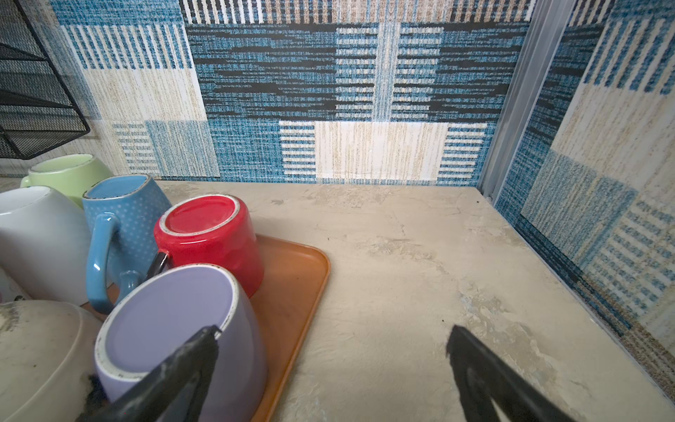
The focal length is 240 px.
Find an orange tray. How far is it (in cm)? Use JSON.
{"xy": [284, 301], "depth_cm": 25.2}
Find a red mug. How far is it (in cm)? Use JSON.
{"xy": [205, 227], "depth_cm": 21.4}
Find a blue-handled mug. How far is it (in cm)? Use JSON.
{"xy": [125, 203], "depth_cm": 21.8}
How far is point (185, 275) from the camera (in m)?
0.169
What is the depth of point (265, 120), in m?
0.461
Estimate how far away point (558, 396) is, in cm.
18.5
